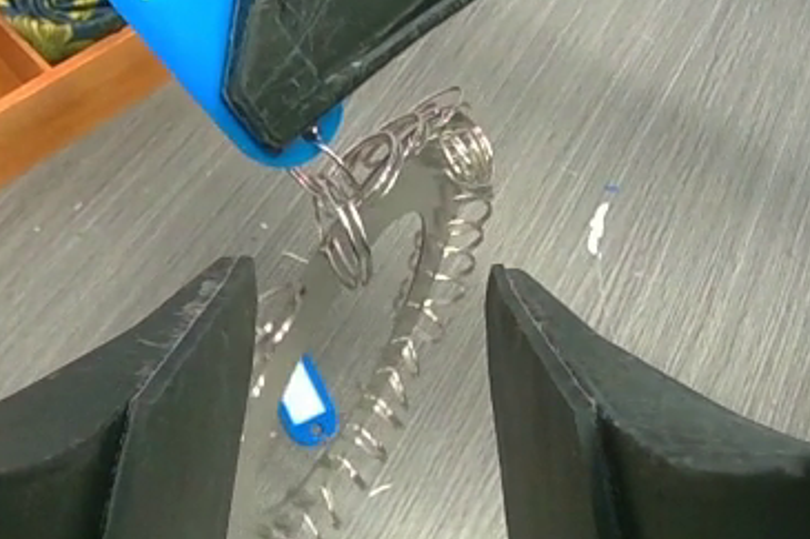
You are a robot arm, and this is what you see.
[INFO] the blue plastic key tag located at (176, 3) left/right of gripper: left
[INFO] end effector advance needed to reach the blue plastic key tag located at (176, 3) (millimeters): 17
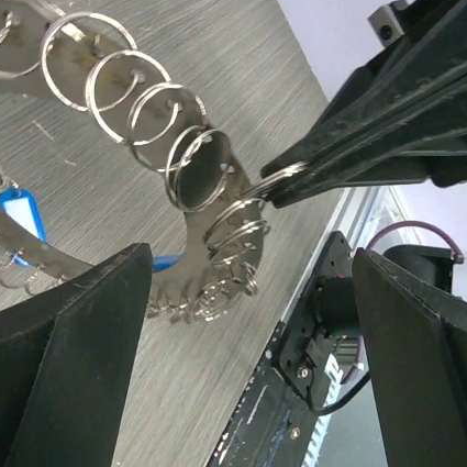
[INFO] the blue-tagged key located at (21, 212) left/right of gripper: left
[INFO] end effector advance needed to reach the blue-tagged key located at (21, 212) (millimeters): 78
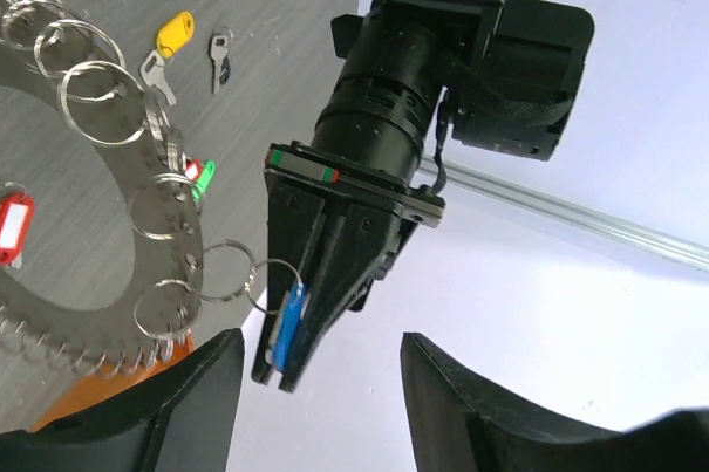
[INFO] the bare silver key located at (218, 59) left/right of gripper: left
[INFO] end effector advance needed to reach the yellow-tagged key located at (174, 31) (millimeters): 303
